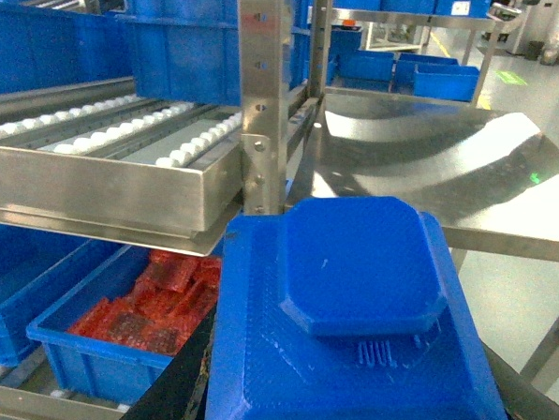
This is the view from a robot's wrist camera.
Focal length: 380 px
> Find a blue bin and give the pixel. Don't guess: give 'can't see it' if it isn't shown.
[91, 349]
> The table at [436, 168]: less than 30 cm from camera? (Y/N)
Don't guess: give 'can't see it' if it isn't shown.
N.
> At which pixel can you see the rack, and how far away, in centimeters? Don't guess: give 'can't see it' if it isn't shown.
[263, 101], 45.8 cm
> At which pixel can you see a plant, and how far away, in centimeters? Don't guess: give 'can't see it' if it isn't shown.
can't see it
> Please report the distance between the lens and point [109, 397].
Around 73.8 cm.
